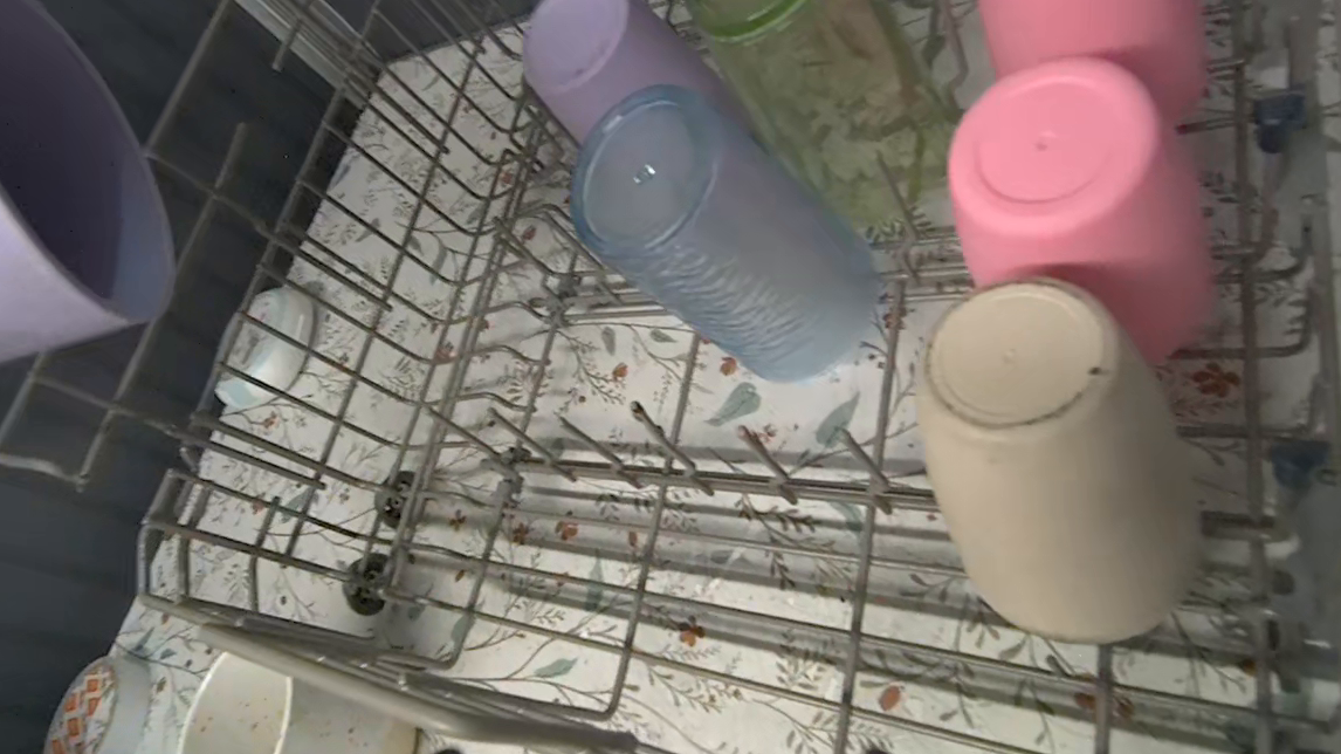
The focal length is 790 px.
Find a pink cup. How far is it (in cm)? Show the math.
Pixel: (1071, 175)
Edge pixels: (957, 233), (1201, 198)
Apparent size = sqrt((1201 - 957)^2 + (233 - 198)^2) = 246 px
Physical size ≈ 7.3 cm
Depth = focal length * physical size / apparent size = 790 * 7.3 / 246 = 23.4 cm
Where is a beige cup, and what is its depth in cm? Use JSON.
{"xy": [1056, 453], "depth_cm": 20.0}
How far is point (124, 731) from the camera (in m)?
0.592
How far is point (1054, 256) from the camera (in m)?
0.234
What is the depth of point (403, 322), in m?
0.650
